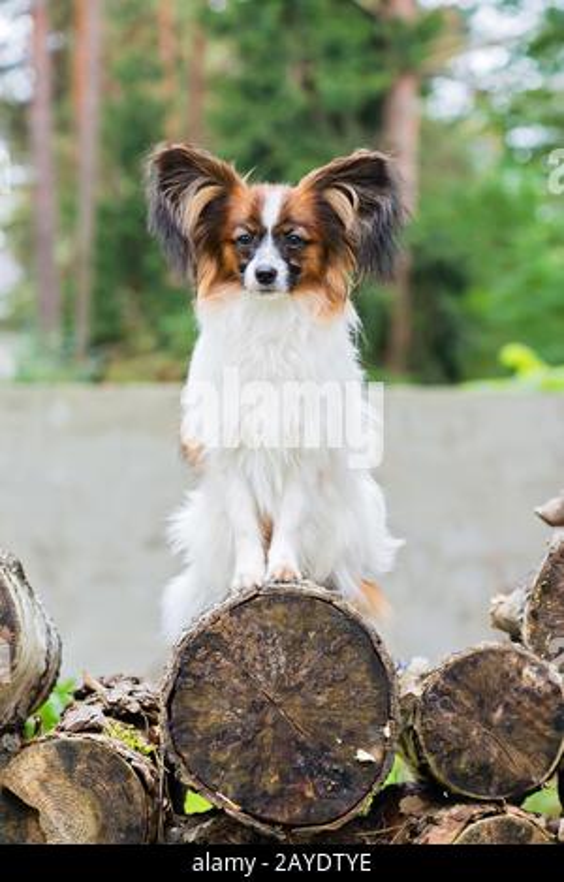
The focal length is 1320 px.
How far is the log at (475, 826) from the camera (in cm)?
315.8
